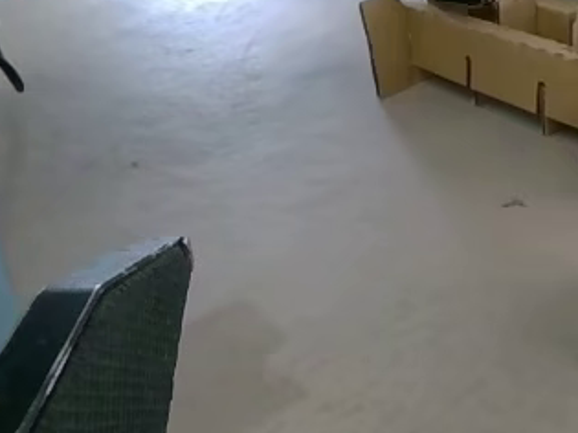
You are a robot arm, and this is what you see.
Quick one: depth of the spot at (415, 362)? Approx. 8.7 inches.
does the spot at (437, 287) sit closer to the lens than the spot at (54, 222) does Yes.
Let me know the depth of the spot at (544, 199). Approx. 10.8 inches.
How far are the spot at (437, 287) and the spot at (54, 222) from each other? Approx. 6.9 inches.
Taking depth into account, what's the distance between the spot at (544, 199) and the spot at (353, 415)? Approx. 4.8 inches.
